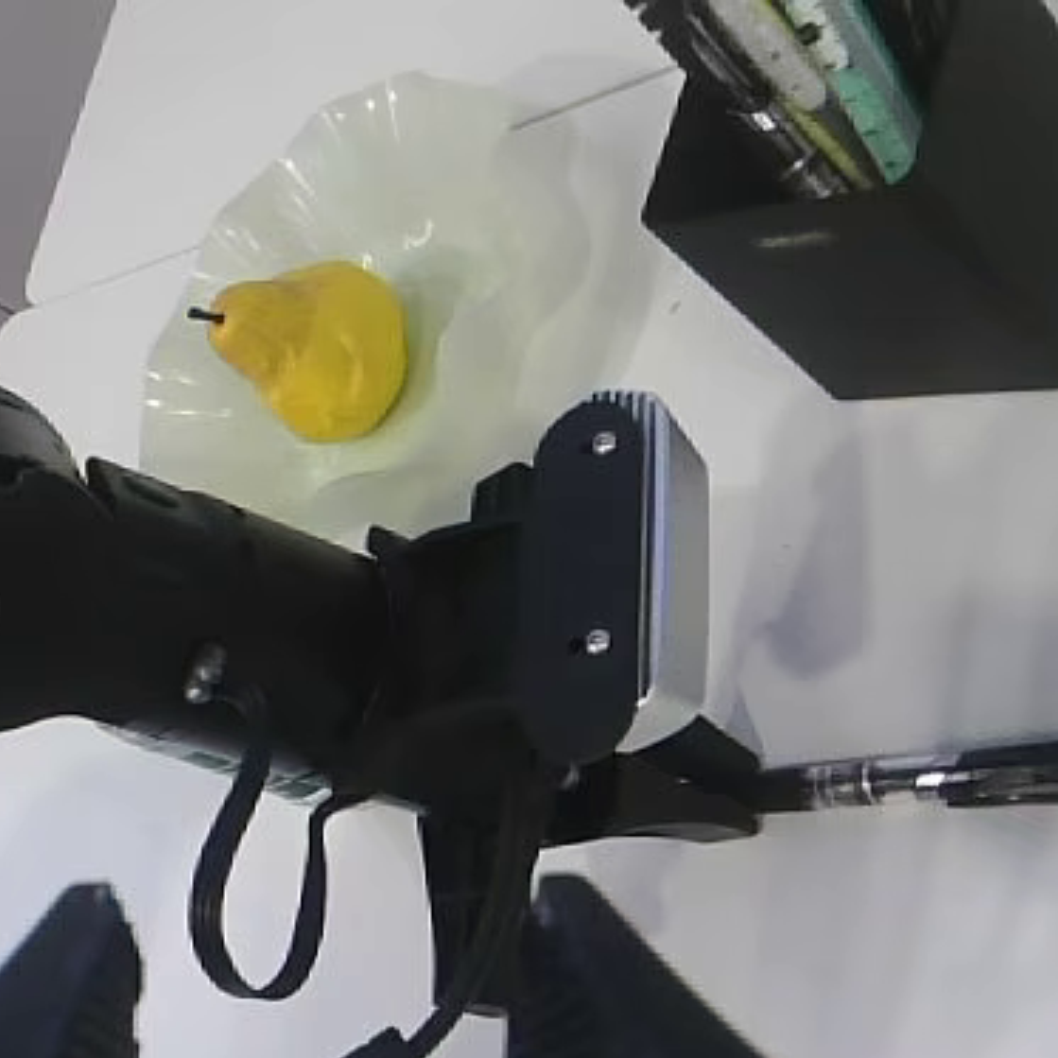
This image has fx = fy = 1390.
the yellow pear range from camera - 550 mm.
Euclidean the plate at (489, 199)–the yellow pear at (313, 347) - 93 mm.
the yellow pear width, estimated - 71 mm.
